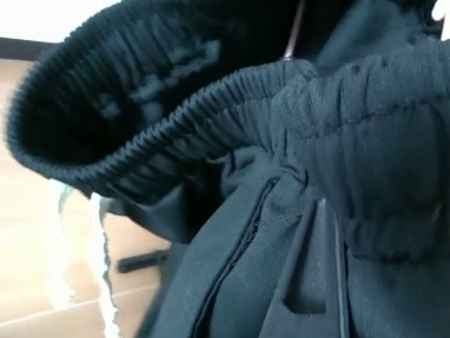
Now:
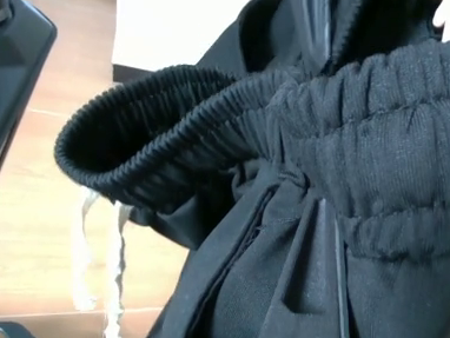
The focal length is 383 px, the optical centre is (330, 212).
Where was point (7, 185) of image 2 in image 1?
out of view
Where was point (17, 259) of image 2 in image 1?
out of view
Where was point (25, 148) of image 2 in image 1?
out of view
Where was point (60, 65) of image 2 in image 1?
out of view
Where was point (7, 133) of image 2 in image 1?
out of view
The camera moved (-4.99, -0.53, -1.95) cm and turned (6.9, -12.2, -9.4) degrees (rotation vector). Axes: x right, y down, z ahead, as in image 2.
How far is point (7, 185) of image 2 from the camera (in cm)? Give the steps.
In image 1: out of view, so can't triangulate
Estimated depth ≈ 106.6 cm
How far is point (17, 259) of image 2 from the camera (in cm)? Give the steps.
In image 1: out of view, so can't triangulate
Estimated depth ≈ 99.9 cm
